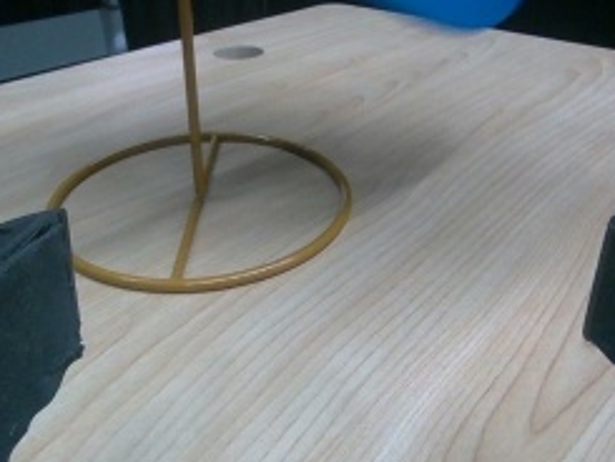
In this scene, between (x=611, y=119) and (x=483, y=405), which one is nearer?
(x=483, y=405)

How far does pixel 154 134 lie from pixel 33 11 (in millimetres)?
1842

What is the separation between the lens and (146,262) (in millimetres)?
248

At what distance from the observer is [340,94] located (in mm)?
438

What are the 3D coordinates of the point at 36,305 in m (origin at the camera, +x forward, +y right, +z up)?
(0.076, -0.039, -0.011)

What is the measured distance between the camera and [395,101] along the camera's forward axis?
0.42m

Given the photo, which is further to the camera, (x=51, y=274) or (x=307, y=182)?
(x=307, y=182)

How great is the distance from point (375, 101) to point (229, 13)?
89.07 inches

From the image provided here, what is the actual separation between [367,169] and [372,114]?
3.53 inches

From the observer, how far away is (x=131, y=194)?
0.982 feet

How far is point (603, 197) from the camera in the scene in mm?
301

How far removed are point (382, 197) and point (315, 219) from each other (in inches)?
1.76

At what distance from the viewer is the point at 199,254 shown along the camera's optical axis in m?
0.25

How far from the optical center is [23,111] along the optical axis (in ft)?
1.33

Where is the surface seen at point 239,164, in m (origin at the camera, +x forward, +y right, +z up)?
(0.332, -0.042, 0.041)

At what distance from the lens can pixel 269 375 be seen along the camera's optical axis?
0.634 ft

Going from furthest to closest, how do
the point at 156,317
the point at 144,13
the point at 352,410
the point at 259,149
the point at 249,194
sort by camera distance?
1. the point at 144,13
2. the point at 259,149
3. the point at 249,194
4. the point at 156,317
5. the point at 352,410

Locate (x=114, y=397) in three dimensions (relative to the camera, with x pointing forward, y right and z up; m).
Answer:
(0.184, -0.066, -0.057)

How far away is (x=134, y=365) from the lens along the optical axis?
19.7cm

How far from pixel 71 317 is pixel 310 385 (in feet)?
0.39

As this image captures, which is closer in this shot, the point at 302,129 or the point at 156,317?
the point at 156,317

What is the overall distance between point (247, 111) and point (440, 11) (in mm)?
185

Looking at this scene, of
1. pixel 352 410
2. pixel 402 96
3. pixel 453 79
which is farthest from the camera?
pixel 453 79
